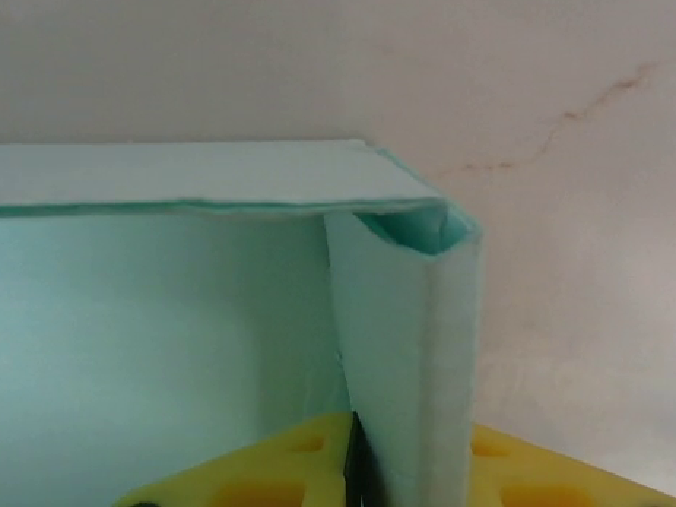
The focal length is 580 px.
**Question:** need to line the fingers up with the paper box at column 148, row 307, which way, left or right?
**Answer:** left

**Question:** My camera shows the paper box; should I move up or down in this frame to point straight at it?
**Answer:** up

